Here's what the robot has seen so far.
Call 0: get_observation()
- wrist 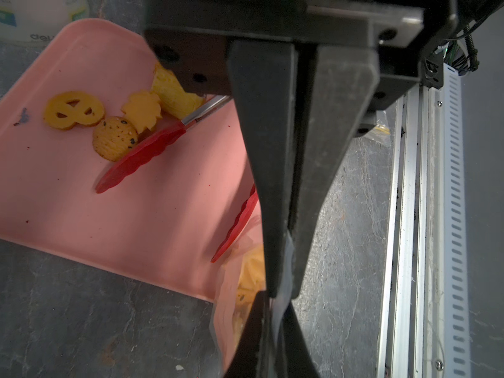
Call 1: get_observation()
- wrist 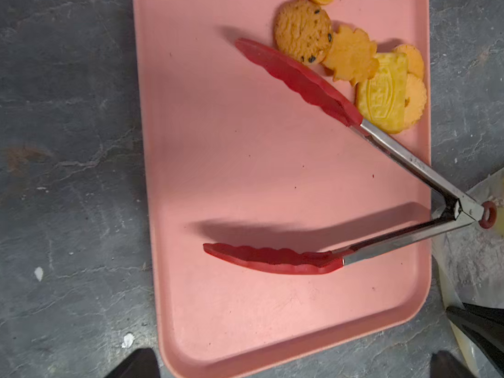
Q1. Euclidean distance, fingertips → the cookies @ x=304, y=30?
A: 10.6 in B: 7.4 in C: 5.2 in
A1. B

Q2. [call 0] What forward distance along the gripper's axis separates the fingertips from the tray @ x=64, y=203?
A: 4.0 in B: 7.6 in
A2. A

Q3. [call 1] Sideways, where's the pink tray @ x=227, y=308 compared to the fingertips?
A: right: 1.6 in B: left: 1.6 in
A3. B

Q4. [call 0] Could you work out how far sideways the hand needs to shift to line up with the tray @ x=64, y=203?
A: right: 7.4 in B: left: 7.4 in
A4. B

